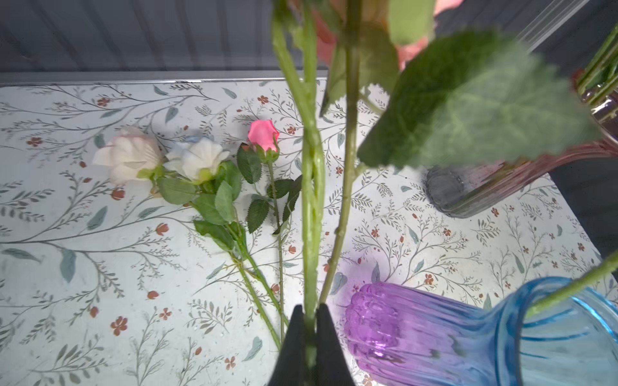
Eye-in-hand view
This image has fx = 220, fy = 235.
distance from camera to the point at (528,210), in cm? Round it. ~44 cm
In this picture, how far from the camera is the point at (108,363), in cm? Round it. ~23 cm
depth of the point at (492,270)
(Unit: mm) ~372 mm
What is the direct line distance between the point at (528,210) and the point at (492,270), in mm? ~173 mm
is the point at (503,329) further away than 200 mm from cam no
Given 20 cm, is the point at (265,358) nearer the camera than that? no
